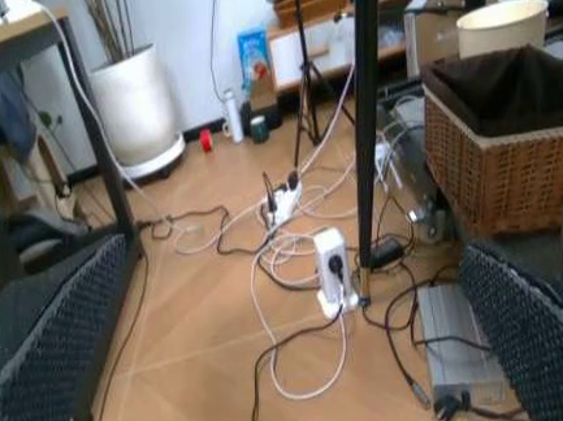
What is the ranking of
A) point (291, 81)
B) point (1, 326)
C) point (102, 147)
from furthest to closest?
point (291, 81)
point (102, 147)
point (1, 326)

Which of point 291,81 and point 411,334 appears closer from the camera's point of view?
point 411,334

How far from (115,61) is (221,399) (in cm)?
170.0

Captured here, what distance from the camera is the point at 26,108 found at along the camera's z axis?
1.776 meters

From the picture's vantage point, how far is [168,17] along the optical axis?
2440mm

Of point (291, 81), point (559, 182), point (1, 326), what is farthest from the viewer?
point (291, 81)

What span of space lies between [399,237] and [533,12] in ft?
2.035

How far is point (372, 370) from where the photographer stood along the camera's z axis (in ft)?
3.207

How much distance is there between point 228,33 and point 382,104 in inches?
42.77

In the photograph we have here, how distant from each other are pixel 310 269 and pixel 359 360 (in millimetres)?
363

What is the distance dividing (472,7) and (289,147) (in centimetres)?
91.3

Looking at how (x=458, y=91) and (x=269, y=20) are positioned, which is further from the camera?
(x=269, y=20)

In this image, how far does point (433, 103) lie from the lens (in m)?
1.184

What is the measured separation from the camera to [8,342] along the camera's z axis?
0.085m

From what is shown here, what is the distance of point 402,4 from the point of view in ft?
7.313

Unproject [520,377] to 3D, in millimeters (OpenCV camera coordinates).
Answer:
(55, 29, 98)

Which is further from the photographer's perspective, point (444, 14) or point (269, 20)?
point (269, 20)

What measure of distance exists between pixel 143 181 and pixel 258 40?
85.5 centimetres

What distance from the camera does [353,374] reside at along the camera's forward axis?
3.223ft

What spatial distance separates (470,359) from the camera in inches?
34.67

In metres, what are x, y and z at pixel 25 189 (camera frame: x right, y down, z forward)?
(-1.352, -0.086, 2.155)

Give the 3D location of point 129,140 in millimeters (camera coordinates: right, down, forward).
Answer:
(-798, -274, 2190)

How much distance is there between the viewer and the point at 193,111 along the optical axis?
8.533 ft
